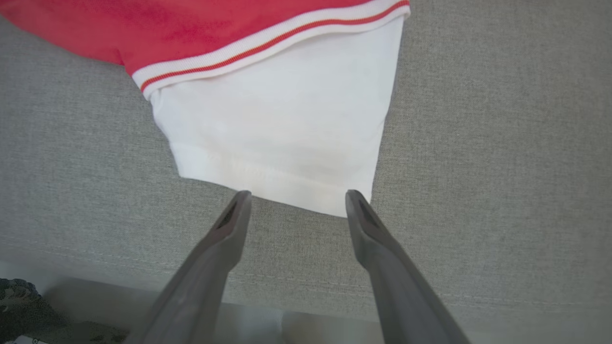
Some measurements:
Q: What's the distance to the spot at pixel x=286, y=260 from the camera position (centimeters)?
A: 14.1
Q: which of the spot at pixel x=47, y=317 and the smooth white sleeve at x=281, y=128 does the camera see from farther away
A: spot at pixel x=47, y=317
Q: the depth at the spot at pixel x=526, y=58 (centimeters)?
A: 14.5
Q: Estimate the true distance between the smooth white sleeve at x=281, y=128 and the spot at pixel x=286, y=260. In centimeters, please.
A: 7.7
Q: Please report the distance between the lens and the spot at pixel x=432, y=143. In centimeters, please.
A: 13.6
Q: How far is the spot at pixel x=526, y=54 from me, looking through this camera (centimeters)?
A: 14.6
